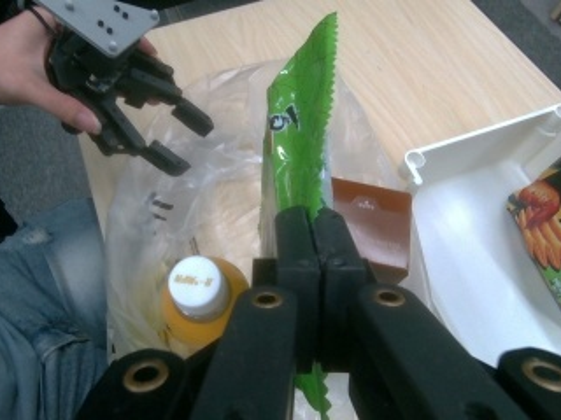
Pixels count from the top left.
Question: What's the camera depth reading for the spot at (468, 259)?
Answer: about 39.7 centimeters

Question: what is distance of the spot at (504, 245) to the camera
Answer: about 40.6 centimeters

Question: Give an estimate of the distance between the spot at (488, 144) and the spot at (181, 196).
Answer: about 31.6 centimeters

